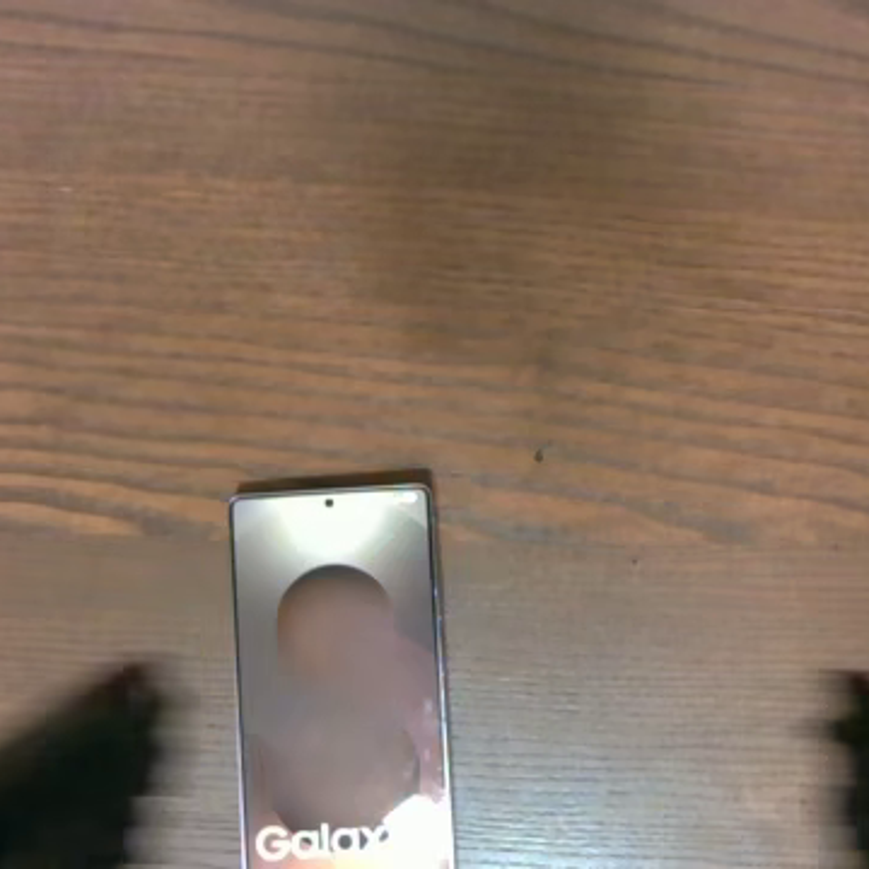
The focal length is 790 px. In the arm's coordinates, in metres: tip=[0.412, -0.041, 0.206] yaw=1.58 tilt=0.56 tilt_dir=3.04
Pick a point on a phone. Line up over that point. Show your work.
Phone: at (341, 638)
Spot straight below the gripper: (475, 575)
Error right in the picture ≈ -0.050 m
Error up in the picture ≈ -0.023 m
Picture right, in the arm's axes = (cos(yaw), sin(yaw)) = (cos(1.58), sin(1.58)) = (-0.009, 1.000)
Picture up, in the arm's axes = (-sin(yaw), cos(yaw)) = (-1.000, -0.009)
Move = error right × picture right + error up × picture up = -0.050 × (-0.009, 1.000) + (-0.023) × (-1.000, -0.009) = (0.023, -0.050) m
New position = tip + move = (0.412, -0.041) + (0.023, -0.050) = (0.435, -0.091) m
Length of the move = √(0.023² + (-0.050)²) = 0.055 m
Lined up already (within 0.02 m)? 0.055 ≥ 0.02, so no
